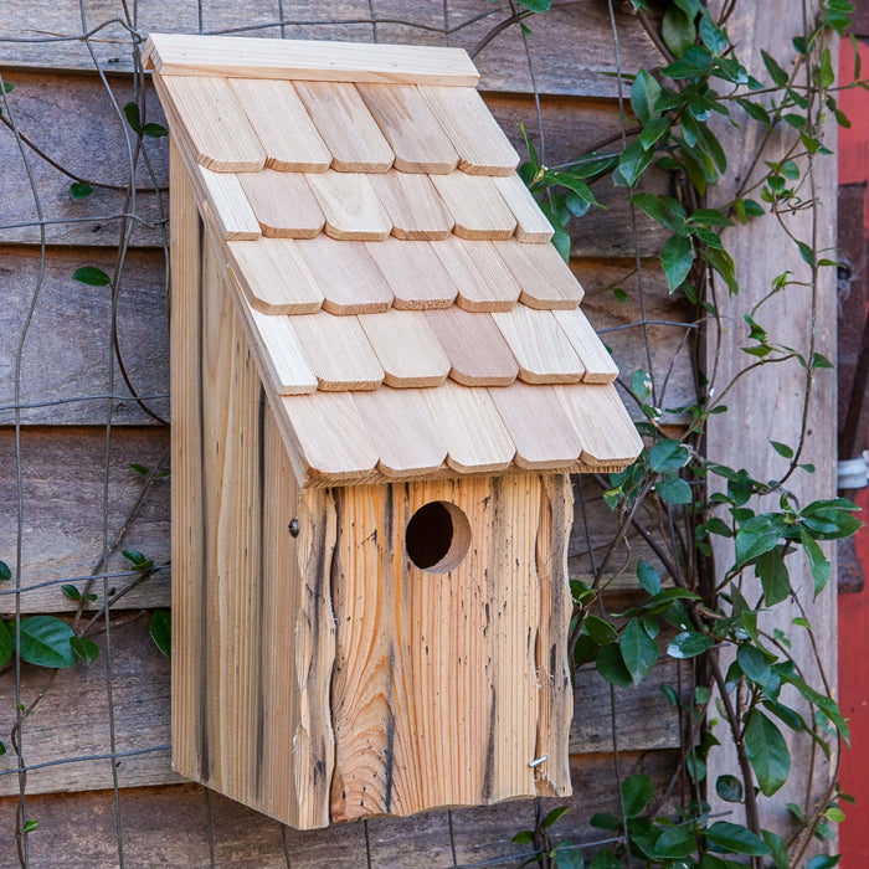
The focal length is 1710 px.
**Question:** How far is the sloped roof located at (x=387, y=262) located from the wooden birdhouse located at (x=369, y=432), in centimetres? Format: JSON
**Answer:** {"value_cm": 9.9}

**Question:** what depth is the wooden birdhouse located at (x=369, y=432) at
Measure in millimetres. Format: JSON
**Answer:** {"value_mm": 758}

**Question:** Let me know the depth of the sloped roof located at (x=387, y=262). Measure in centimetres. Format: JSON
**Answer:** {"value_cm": 81.4}

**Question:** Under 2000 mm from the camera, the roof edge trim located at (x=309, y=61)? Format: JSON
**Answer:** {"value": true}

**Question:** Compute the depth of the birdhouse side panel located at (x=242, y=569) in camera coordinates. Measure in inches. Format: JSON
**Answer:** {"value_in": 32.7}

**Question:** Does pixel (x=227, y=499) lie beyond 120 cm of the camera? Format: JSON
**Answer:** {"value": false}

